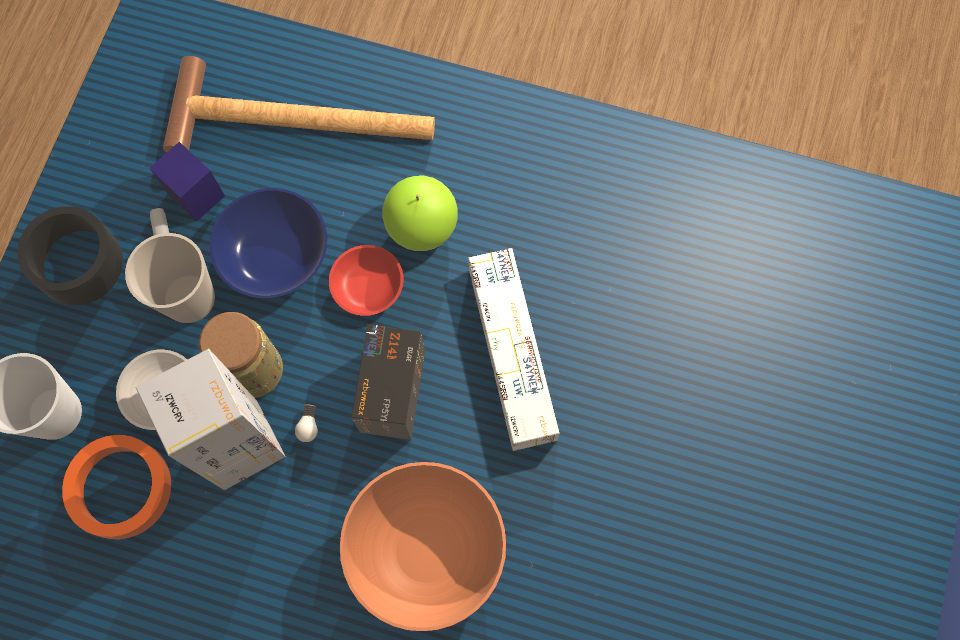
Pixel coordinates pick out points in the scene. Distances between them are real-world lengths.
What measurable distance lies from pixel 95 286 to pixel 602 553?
1.915ft

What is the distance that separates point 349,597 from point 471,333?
292 mm

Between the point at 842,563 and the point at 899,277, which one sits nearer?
the point at 842,563

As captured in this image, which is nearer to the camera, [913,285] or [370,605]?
[370,605]

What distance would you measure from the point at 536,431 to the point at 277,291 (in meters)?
0.307

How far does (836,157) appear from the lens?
2180 mm

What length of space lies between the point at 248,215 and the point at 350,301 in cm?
14.6

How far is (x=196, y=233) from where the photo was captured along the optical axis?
1171 millimetres

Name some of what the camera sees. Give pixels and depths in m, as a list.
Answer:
- block (187, 181): 1.119 m
- box (388, 382): 1.042 m

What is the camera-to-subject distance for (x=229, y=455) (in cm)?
99.1

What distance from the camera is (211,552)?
1071 mm

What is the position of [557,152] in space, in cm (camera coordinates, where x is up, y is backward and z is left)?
(18.4, -119.4, -8.5)

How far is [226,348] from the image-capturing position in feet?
3.330

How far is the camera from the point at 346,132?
1204 mm

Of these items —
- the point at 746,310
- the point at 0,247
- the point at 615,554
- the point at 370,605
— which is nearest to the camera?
the point at 370,605

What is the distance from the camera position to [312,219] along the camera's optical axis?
1151 millimetres

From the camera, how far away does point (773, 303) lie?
44.89 inches

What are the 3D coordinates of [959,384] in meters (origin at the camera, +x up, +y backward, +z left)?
(-0.066, -1.112, -0.490)
